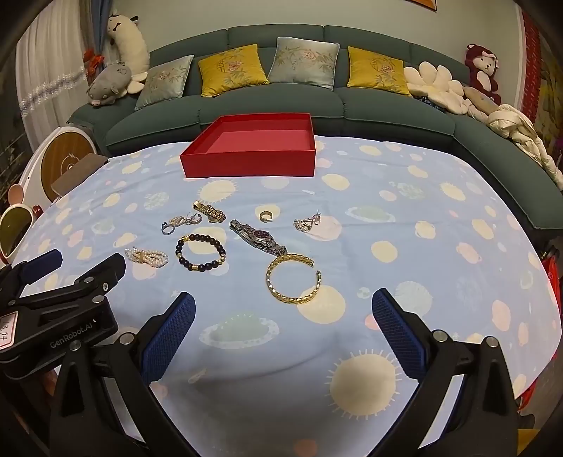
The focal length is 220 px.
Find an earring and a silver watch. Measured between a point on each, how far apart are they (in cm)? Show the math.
Earring: at (307, 222), depth ≈ 28.3 cm
Silver watch: at (259, 237), depth ≈ 26.0 cm
Difference in the image plane ≈ 6.3 cm
Depth difference = 28.3 - 26.0 = 2.3 cm
Distance = sqrt(difference in the image plane^2 + depth difference^2) = sqrt(6.3^2 + 2.3^2) = 6.7 cm
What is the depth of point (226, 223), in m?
0.286
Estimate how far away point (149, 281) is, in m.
0.220
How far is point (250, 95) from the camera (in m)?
0.943
